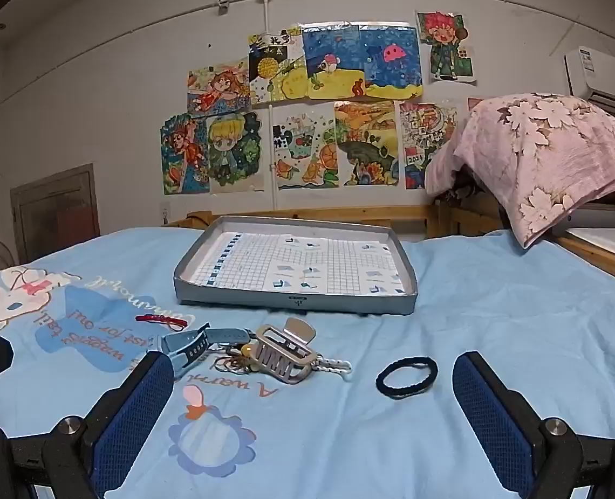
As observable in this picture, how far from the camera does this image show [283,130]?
53.70 inches

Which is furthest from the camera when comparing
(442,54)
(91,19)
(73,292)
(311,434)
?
(91,19)

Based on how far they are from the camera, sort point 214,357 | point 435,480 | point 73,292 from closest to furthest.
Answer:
point 435,480
point 214,357
point 73,292

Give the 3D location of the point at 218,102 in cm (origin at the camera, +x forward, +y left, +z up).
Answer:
(136.7, 40.1, 66.8)

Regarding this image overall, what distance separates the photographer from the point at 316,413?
241mm

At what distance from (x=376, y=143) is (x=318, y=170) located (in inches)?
10.76

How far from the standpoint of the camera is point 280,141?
4.511ft

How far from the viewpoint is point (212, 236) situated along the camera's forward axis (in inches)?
24.54

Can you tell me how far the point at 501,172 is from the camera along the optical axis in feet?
2.054

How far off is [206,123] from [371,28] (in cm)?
85.7

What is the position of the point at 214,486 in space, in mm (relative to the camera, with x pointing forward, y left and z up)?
(158, 57, -143)

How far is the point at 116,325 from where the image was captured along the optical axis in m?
0.367

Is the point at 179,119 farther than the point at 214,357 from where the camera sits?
Yes

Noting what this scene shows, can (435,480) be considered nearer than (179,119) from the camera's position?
Yes

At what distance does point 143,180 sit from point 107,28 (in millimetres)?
1004

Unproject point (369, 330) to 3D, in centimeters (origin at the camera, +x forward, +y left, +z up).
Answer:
(39.5, -7.6, -9.9)

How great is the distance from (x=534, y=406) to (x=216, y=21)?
174.6cm

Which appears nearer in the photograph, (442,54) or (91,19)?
(442,54)

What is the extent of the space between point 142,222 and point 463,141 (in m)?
1.472

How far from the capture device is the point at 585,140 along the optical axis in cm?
51.2

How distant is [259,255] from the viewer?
0.583 meters

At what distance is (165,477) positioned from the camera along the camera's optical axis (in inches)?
6.31

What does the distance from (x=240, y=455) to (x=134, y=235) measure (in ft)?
1.966
